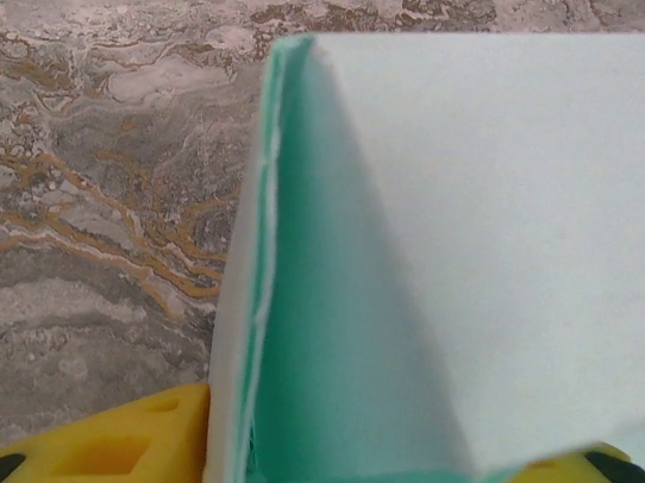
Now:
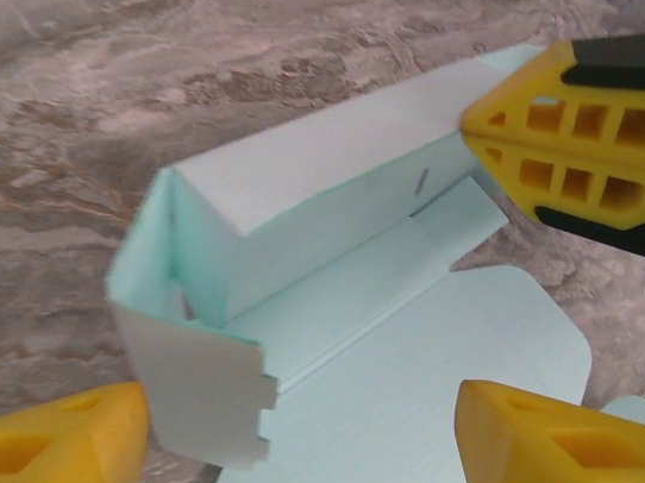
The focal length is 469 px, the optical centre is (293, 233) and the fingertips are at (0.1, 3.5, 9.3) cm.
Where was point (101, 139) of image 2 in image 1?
[113, 112]
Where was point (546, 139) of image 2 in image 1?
out of view
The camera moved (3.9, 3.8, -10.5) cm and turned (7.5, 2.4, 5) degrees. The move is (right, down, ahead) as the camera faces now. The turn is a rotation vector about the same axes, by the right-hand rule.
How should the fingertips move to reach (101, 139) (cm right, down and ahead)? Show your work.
In image 1: (113, 112)
Lens distortion: small
Without the rotation = (113, 112) rotated by (-7.5, -2.4, -5) degrees = (87, 191)
Parallax in y = 191 − 139 = 52 px
Pixels from centre = 191 − 233 = -42 px
Depth = (focal length × move down − pixels from centre × move ahead) ÷ parallax = (469 × 3.8 − (-42) × (-10.5)) ÷ 52 = (1782.2 − 441) ÷ 52 = 1341.2 ÷ 52 = 25.8 cm
Right of the camera = (x − centre x) × depth ÷ focal length = (101 − 293) × 25.8 ÷ 469 = -10.6 cm
Down from the camera = (y − centre y) × depth ÷ focal length = (139 − 233) × 25.8 ÷ 469 = -5.2 cm
From the fingertips = (right, down, depth) − fingertips = (-10.6, -5.2, 25.8) − (0.1, 3.5, 9.3) = (-10.7, -8.7, 16.5) cm
Is that point where the fingertips would close? no
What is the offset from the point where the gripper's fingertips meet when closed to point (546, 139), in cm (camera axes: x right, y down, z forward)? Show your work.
In image 1: out of view, so can't triangulate
Depth ≈ 14.0 cm
Right of the camera = (x − centre x) × depth ÷ focal length = (546 − 293) × 14.0 ÷ 469 = 7.6 cm
Down from the camera = (y − centre y) × depth ÷ focal length = (139 − 233) × 14.0 ÷ 469 = -2.8 cm
From the fingertips = (right, down, depth) − fingertips = (7.6, -2.8, 14.0) − (0.1, 3.5, 9.3) = (7.5, -6.3, 4.7) cm
Is that point where the fingertips would close? no
